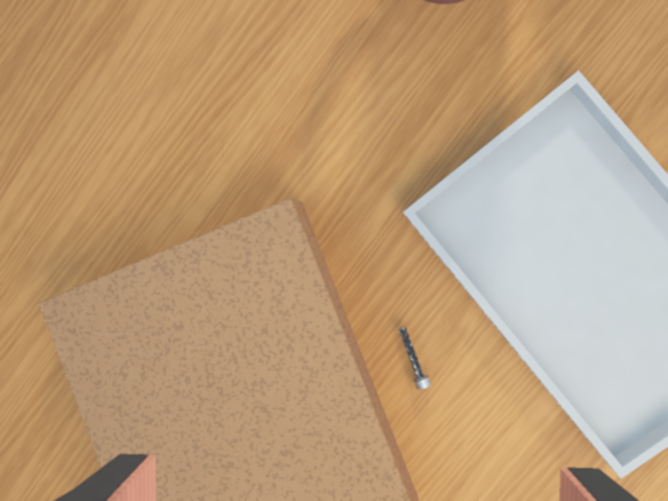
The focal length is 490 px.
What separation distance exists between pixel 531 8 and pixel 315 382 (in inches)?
9.12

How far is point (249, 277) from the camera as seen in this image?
10.06 inches

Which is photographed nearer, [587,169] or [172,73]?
[587,169]

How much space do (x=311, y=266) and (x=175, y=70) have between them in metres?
0.15

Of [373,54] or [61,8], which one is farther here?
[61,8]

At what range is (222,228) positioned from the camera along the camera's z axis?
10.10 inches

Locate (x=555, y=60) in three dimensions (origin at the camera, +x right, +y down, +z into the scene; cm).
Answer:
(12.0, -10.3, 26.5)

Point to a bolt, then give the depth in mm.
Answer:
(421, 378), 272 mm

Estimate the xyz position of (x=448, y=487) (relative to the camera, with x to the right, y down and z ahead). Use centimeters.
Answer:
(6.5, 13.6, 27.9)

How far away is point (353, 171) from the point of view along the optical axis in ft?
0.92

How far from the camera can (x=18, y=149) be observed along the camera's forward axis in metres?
0.30

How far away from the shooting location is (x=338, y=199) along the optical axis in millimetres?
281

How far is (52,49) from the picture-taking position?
30.0 cm

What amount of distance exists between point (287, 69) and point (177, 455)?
224 millimetres

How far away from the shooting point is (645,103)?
0.26m

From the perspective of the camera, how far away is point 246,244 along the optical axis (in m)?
0.26

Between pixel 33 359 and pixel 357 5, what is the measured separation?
0.29m

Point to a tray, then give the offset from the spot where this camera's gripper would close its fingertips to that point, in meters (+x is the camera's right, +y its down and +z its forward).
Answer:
(569,262), offset (0.122, -0.057, 0.135)

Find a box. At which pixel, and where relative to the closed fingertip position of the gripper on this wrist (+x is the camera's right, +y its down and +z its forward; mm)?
(231, 370), offset (-60, 0, 129)
